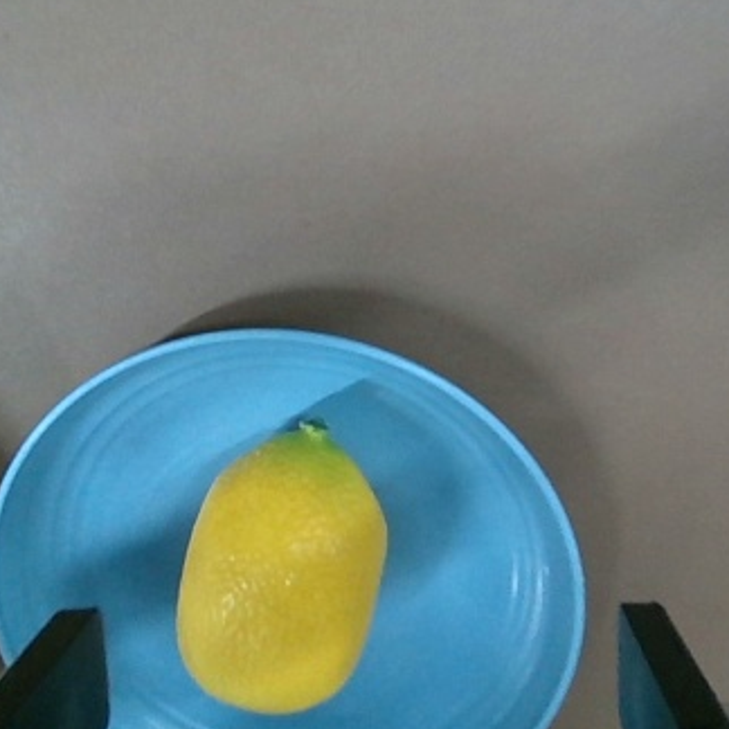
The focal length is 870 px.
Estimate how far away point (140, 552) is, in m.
0.307
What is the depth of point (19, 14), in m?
0.263
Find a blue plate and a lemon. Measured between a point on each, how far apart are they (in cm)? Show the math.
Blue plate: at (457, 685), depth: about 31.2 cm
Lemon: at (289, 538), depth: about 25.0 cm
Gap across the image: about 8.7 cm
Depth gap = 31.2 - 25.0 = 6.2 cm
Straight-line distance = sqrt(gap across the image^2 + depth gap^2) = sqrt(8.7^2 + 6.2^2) = 10.7 cm
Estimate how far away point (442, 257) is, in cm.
28.1
